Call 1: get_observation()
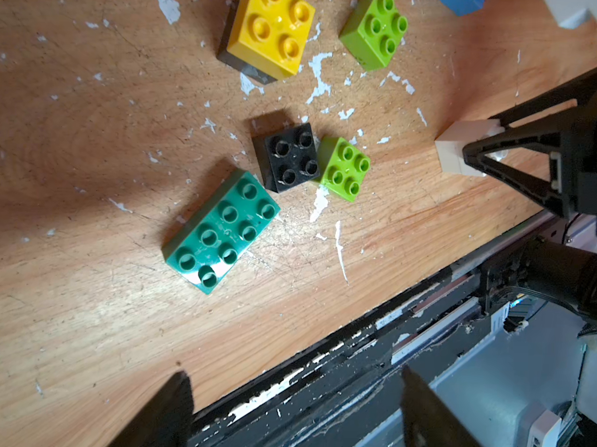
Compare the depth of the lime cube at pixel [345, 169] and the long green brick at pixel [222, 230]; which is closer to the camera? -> long green brick
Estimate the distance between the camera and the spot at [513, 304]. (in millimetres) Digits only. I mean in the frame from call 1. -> 423
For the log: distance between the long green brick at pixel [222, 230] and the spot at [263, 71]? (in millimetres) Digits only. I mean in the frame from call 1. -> 84
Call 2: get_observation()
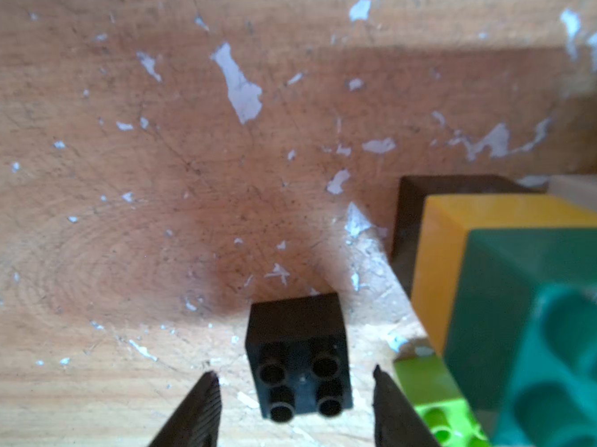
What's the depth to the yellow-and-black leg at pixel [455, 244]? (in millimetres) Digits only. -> 64
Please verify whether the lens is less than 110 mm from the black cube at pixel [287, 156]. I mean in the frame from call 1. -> no
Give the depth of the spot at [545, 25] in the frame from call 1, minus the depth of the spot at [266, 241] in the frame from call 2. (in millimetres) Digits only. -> 215
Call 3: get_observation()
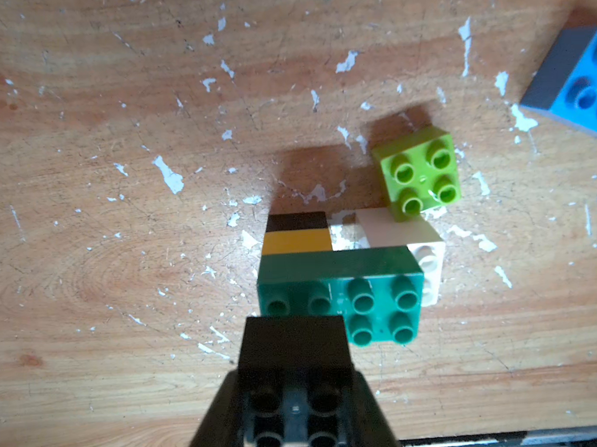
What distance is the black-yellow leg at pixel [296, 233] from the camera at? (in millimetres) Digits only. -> 145
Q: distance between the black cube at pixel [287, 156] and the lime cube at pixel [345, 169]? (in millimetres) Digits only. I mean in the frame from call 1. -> 45
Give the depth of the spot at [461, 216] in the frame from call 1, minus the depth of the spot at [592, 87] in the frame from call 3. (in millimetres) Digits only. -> 191
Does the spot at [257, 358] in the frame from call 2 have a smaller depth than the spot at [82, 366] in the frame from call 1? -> yes
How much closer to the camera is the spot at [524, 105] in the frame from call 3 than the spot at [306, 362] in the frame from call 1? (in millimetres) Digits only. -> 110
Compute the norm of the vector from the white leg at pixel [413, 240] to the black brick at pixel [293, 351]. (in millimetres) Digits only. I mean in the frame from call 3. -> 78
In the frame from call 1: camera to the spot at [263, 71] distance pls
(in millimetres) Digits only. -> 156
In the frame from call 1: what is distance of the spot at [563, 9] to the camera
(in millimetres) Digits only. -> 170
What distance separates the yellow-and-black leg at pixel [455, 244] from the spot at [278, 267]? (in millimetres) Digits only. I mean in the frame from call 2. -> 58
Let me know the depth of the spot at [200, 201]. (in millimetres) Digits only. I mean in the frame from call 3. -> 161
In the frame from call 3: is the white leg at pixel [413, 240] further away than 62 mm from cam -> yes
